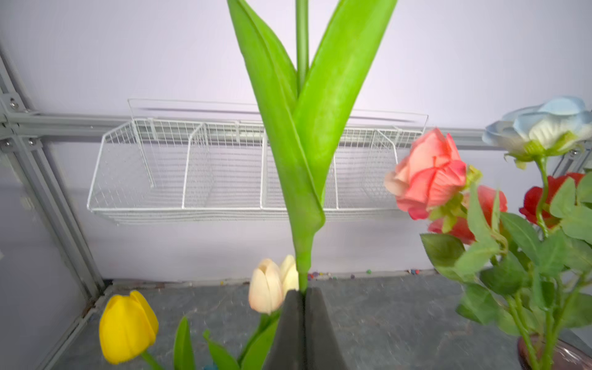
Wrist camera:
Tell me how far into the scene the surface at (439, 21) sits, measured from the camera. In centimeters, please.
I'd estimate 38.4 cm.
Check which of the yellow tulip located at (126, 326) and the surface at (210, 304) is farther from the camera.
It would be the surface at (210, 304).
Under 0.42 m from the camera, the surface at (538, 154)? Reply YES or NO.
YES
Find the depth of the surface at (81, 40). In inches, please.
Approximately 13.7 in.
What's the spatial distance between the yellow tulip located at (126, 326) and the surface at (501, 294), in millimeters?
345 mm
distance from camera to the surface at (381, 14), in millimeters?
About 66 mm from the camera.
